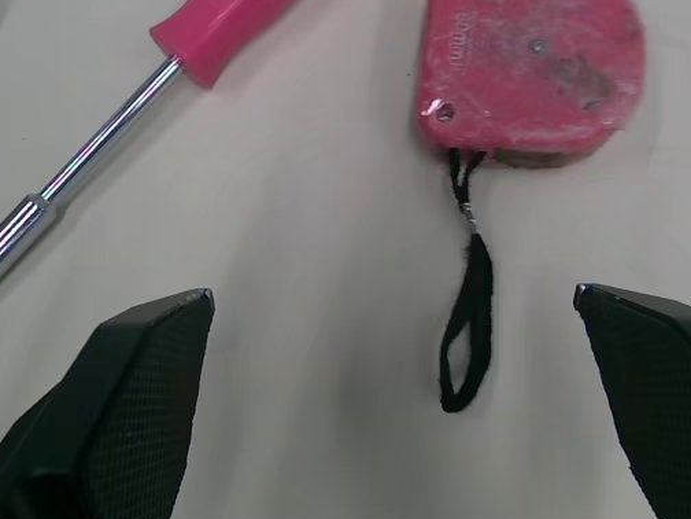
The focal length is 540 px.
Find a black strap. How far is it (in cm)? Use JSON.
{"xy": [472, 312], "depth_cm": 13.1}
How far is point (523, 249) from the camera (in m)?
0.14
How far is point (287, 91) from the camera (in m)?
0.15
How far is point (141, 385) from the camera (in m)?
0.07
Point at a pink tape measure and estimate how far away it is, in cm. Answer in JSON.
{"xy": [534, 65], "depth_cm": 13.4}
